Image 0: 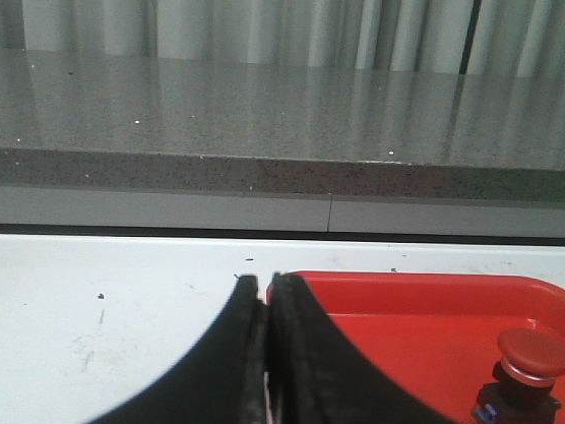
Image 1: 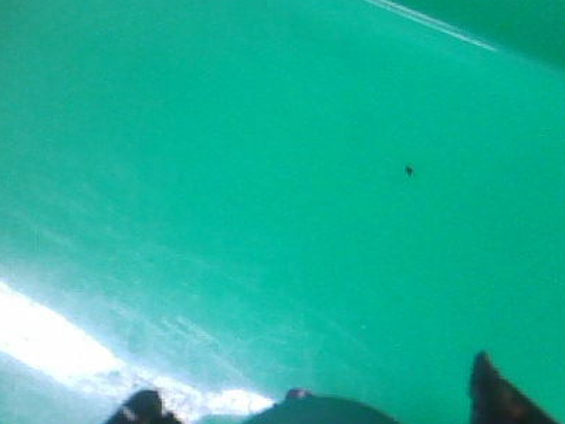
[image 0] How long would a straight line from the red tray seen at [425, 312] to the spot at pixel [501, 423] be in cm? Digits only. 14.3
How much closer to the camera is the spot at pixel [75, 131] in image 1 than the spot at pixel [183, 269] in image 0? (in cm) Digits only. 27.9
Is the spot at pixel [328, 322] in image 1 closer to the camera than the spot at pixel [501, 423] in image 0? Yes.
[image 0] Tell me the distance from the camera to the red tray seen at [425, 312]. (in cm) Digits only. 43.4
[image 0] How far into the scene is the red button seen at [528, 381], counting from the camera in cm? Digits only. 28.0
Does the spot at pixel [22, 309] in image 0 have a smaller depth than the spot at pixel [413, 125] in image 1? No.
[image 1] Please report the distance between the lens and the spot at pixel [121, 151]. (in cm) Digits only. 20.1
